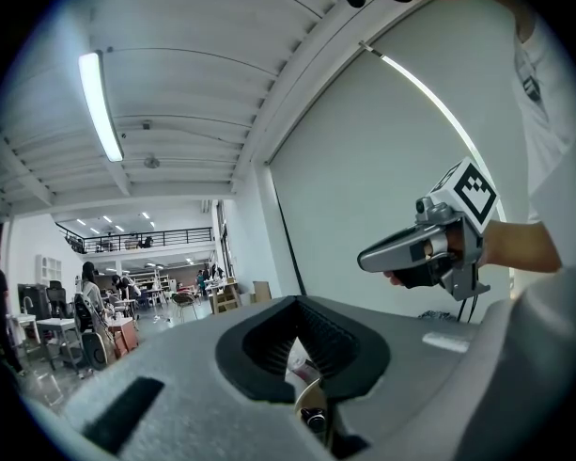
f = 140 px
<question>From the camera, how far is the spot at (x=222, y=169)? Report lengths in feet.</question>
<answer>approximately 7.2 feet</answer>
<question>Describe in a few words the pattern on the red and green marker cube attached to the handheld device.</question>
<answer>The cube is black and white, with a blocky square pattern.</answer>
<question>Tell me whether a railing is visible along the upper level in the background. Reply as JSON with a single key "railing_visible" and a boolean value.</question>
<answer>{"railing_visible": true}</answer>
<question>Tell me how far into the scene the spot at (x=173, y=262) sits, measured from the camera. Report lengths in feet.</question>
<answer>approximately 14.8 feet</answer>
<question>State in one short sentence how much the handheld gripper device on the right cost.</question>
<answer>The photo doesn't show what the gripper device cost.</answer>
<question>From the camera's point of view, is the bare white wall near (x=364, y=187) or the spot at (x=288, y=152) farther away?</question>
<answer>the spot at (x=288, y=152)</answer>
